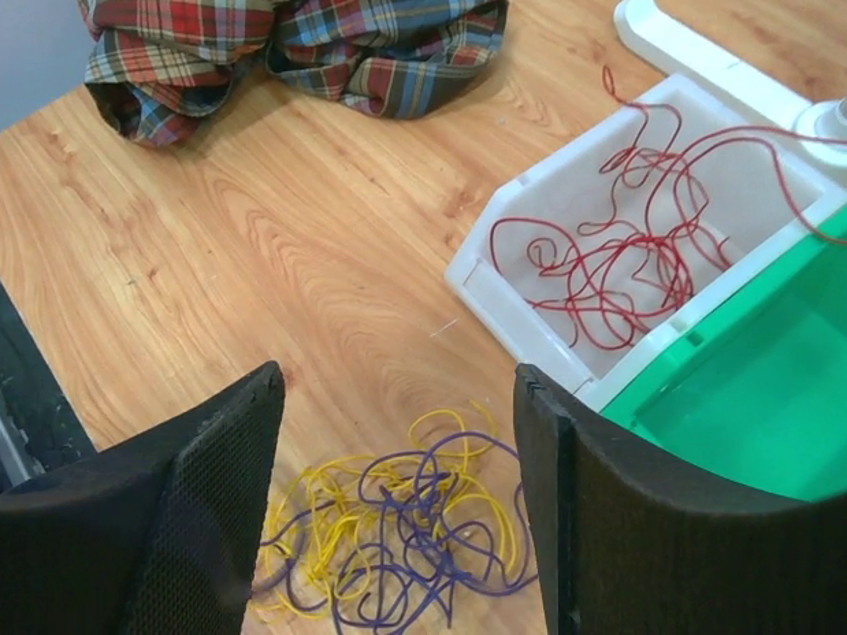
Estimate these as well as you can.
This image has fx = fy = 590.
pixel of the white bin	x=505, y=314
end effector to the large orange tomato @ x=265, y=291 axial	Not visible.
